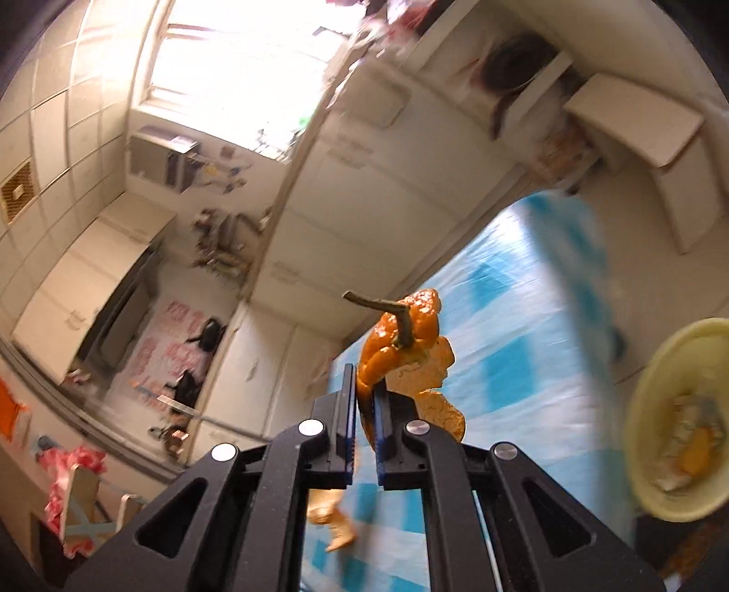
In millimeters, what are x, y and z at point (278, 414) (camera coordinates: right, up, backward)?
(-463, -584, -1367)

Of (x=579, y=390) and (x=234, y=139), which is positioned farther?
(x=234, y=139)

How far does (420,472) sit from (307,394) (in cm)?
156.9

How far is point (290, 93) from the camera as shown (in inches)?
46.86

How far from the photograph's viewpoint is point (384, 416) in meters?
0.080

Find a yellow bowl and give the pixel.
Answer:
(656, 378)

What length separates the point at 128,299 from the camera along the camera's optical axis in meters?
1.350

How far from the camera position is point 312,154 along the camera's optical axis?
0.926 meters

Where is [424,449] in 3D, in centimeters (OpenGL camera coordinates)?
(1.6, -3.8, -6.6)

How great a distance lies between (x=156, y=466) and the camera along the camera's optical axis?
1194 millimetres

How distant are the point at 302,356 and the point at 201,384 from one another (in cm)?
65.9

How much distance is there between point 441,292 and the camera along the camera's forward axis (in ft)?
1.211

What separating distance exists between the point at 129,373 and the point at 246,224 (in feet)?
4.489

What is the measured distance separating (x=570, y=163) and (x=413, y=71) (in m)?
0.498

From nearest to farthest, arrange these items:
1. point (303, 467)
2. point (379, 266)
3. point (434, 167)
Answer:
point (303, 467), point (434, 167), point (379, 266)

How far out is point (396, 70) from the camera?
0.643 metres

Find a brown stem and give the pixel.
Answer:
(399,339)

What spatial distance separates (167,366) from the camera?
1.586 meters

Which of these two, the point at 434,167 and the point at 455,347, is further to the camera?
the point at 434,167
